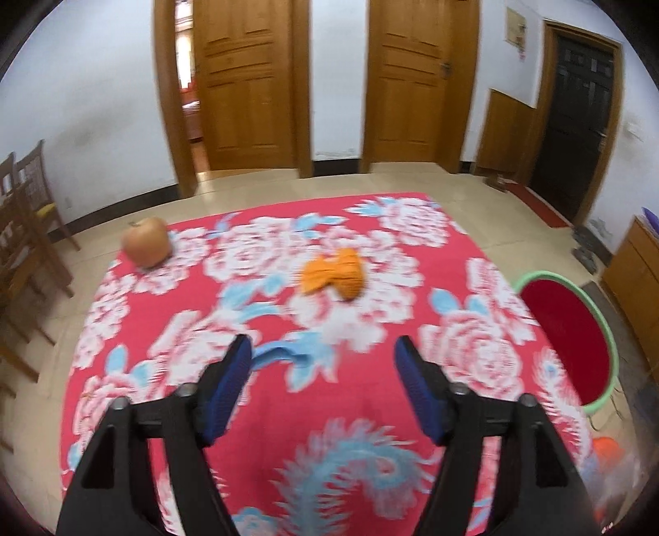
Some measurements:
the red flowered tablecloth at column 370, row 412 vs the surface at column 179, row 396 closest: The surface at column 179, row 396.
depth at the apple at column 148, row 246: 10.2 inches.
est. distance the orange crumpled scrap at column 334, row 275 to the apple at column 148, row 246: 9.2 inches.
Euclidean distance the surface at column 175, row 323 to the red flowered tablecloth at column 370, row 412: 8.1 inches.
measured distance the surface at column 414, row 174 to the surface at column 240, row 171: 56.2 inches.
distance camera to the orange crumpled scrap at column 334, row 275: 9.9 inches.
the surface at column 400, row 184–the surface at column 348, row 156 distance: 17.1 inches.
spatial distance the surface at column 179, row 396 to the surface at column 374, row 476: 5.8 inches.
